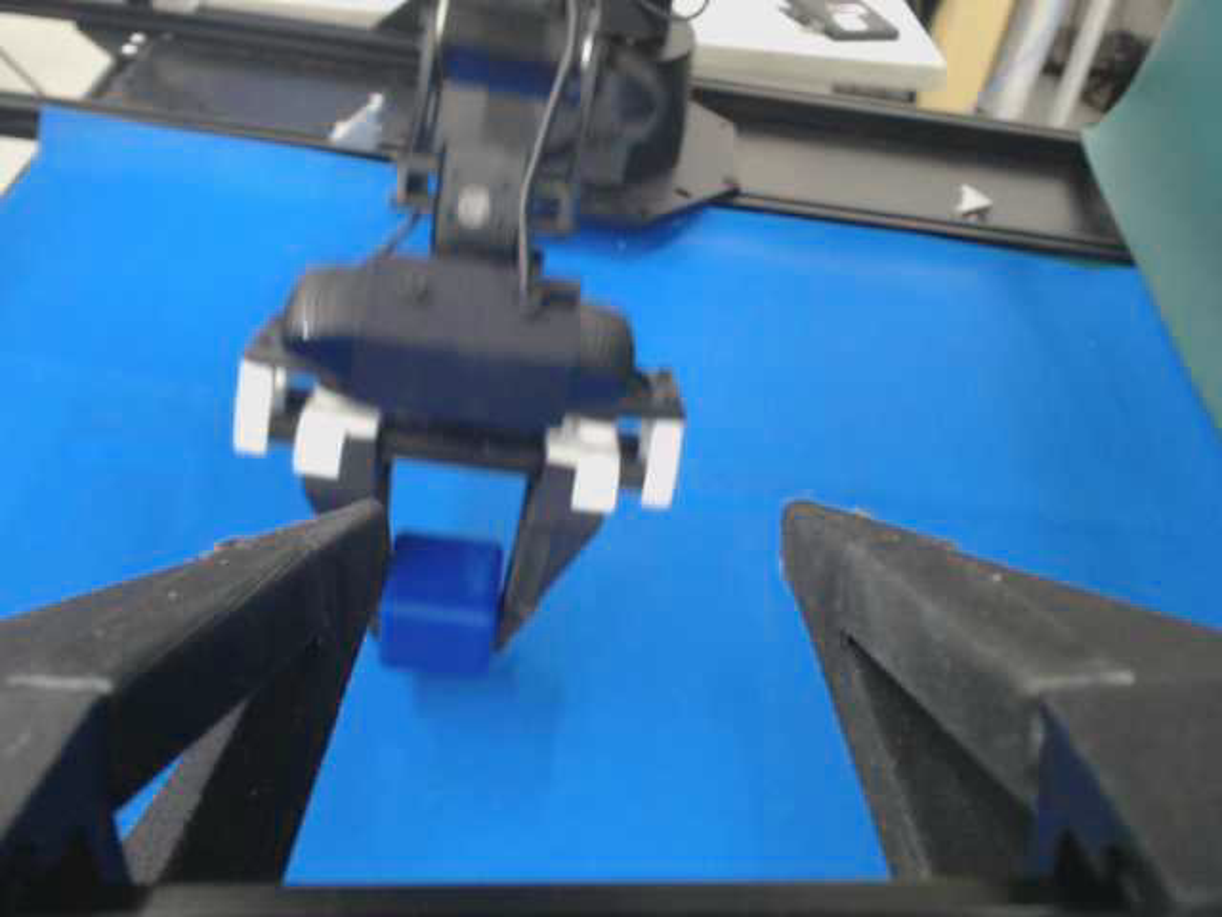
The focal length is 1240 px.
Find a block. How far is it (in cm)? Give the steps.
Position in the image: (436, 608)
Edge pixels: (431, 675), (445, 534)
Size in the image = √((445 − 431)² + (675 − 534)²) = 142 px
Physical size ≈ 4.8 cm
Depth = focal length × physical size / size in the image = 1240 × 4.8 / 142 = 41.9 cm
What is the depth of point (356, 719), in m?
0.46
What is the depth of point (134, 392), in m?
0.57
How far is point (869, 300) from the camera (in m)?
0.72
